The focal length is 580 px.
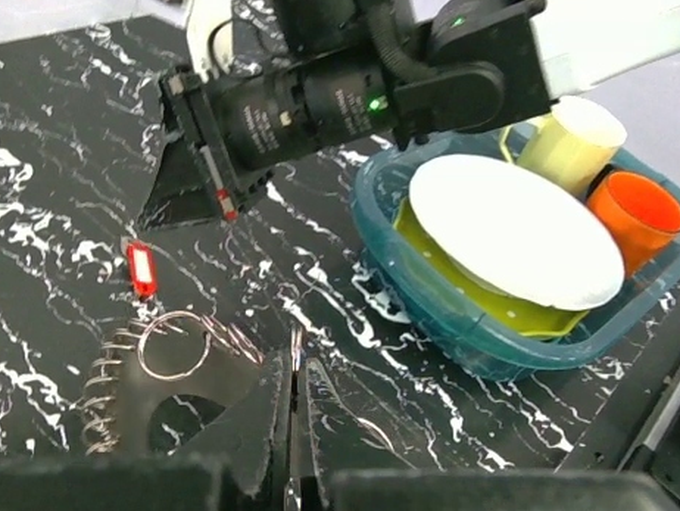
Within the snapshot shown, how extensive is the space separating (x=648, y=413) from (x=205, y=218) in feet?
1.417

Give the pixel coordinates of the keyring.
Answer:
[180,346]

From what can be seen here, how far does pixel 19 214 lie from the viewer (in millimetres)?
474

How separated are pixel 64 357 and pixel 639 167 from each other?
0.603 metres

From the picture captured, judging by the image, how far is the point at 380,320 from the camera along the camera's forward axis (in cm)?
50.5

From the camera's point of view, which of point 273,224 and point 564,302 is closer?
point 564,302

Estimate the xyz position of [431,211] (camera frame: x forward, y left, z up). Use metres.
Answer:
(0.511, -0.080, 0.038)

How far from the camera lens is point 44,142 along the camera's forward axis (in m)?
0.541

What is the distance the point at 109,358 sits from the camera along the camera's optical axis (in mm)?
407

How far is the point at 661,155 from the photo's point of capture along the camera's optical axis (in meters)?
0.750

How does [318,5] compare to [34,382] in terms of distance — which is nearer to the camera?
[318,5]

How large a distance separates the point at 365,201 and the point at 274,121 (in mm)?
148

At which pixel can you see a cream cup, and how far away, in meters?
[568, 139], 0.596 meters

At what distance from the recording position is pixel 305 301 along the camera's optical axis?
0.496 meters

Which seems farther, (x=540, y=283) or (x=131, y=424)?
(x=540, y=283)

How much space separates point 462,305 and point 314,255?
0.163m

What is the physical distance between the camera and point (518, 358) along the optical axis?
42.0cm

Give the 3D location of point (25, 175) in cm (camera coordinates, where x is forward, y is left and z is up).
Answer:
(50.5, 28.4, 7.2)

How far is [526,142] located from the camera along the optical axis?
644mm
